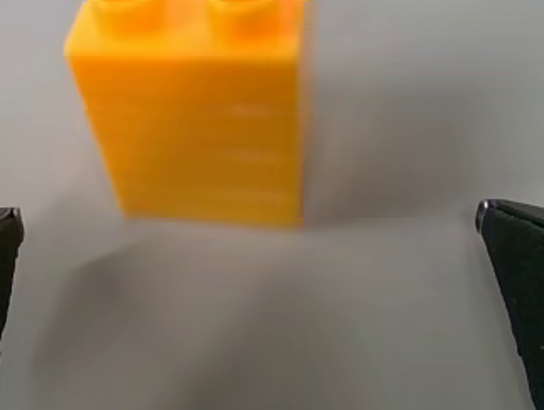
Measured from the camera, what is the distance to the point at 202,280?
0.359 feet

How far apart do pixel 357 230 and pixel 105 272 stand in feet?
0.142

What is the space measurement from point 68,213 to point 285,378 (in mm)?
49

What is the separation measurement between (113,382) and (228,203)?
34mm

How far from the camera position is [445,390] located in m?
0.098

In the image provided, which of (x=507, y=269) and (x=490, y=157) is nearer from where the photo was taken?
(x=507, y=269)

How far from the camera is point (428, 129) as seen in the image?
128mm

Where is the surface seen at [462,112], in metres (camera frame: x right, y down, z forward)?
(0.036, -0.018, 0.131)

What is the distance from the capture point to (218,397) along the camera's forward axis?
0.318 feet

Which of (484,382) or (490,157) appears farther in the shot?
(490,157)

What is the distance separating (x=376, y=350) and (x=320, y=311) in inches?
0.40

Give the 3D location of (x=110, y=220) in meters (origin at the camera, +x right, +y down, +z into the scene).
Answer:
(-0.029, 0.003, 0.117)

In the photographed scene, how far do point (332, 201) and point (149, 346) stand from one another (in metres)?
0.041

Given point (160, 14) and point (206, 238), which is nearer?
point (160, 14)

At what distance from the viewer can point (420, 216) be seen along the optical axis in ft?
0.382

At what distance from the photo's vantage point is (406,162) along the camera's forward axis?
0.124 meters

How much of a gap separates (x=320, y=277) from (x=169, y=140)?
0.033 metres

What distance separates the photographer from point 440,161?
12.4 centimetres

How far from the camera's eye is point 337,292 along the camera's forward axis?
0.354ft

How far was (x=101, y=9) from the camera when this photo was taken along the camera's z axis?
0.087m

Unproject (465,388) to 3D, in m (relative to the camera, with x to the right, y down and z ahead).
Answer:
(0.027, 0.026, 0.098)
